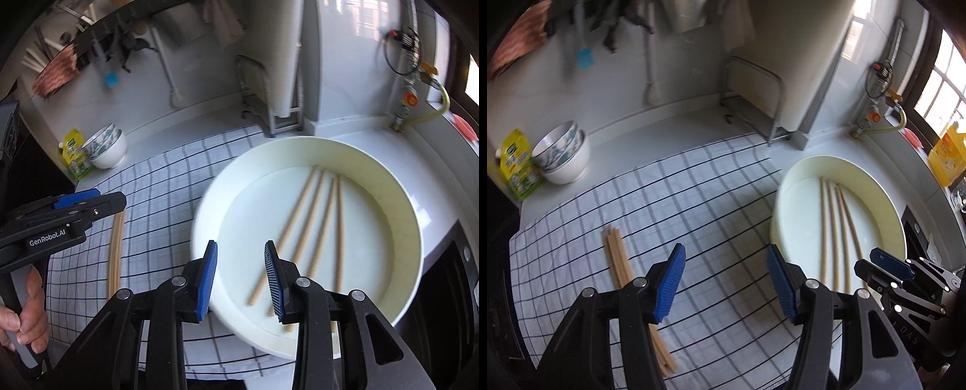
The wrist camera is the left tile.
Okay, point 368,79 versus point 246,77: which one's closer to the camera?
Point 368,79.
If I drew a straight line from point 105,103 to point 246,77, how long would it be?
42.4 cm.
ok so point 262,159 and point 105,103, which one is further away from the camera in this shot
Point 105,103.
